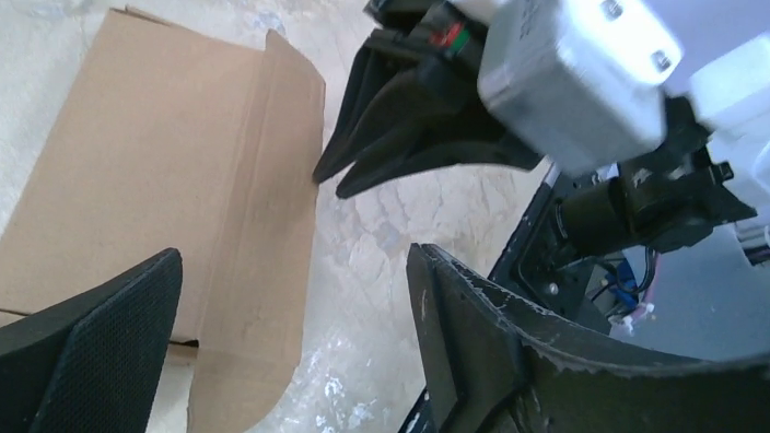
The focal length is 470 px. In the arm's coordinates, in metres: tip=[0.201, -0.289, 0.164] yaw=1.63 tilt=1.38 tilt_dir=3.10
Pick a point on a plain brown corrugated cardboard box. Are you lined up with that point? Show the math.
Plain brown corrugated cardboard box: pixel (178, 156)
Spot straight below the gripper: (228, 308)
Error right in the picture ≈ -0.033 m
Error up in the picture ≈ 0.074 m
Picture right, in the arm's axes = (cos(yaw), sin(yaw)) = (cos(1.63), sin(1.63)) = (-0.059, 0.998)
Picture up, in the arm's axes = (-sin(yaw), cos(yaw)) = (-0.998, -0.059)
Move = error right × picture right + error up × picture up = -0.033 × (-0.059, 0.998) + 0.074 × (-0.998, -0.059) = (-0.072, -0.037) m
Goal = tip + move = (0.201, -0.289) + (-0.072, -0.037) = (0.129, -0.326) m
Length of the move = √((-0.072)² + (-0.037)²) = 0.081 m
Lined up (within 0.02 m)? 0.081 ≥ 0.02, so no
